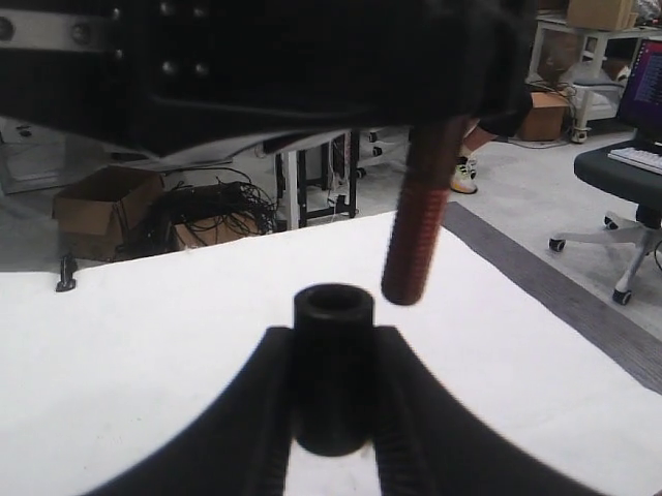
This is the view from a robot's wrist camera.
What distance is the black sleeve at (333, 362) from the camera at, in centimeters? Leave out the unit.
10.5
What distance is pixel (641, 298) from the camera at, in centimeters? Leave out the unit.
179.5
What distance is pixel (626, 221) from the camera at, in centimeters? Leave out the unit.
210.8
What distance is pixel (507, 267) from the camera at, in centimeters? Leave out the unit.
67.5
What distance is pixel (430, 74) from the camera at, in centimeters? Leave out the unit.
8.9
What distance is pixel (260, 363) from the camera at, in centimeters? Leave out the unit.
9.7
